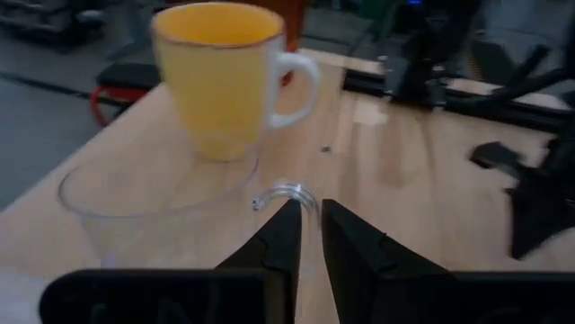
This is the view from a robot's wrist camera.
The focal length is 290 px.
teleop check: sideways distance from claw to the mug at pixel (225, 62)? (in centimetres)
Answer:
Close to 4.9 centimetres left.
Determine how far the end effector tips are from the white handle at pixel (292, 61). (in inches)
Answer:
Around 5.2 inches to the white handle at pixel (292, 61).
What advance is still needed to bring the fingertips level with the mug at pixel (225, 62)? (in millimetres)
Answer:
Close to 86 millimetres.
